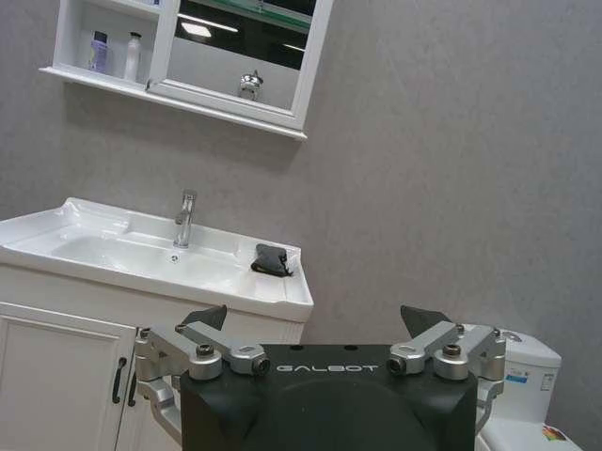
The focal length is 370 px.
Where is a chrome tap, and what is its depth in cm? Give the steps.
Location: (189, 196)
Opposite edges: (179, 247), (188, 190)
Apparent size = √((188 − 179)² + (247 − 190)²) = 58 px
Physical size ≈ 19.6 cm
Distance = focal length × physical size ÷ apparent size = 370 × 19.6 ÷ 58 = 125.0 cm
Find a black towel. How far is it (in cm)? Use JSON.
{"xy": [270, 262], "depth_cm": 116.3}
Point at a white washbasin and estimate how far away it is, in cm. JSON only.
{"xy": [88, 240], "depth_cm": 109.8}
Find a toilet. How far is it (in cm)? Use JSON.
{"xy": [514, 427], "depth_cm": 132.1}
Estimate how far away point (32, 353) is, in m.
0.86
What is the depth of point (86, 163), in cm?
122.2
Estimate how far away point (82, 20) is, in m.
1.13
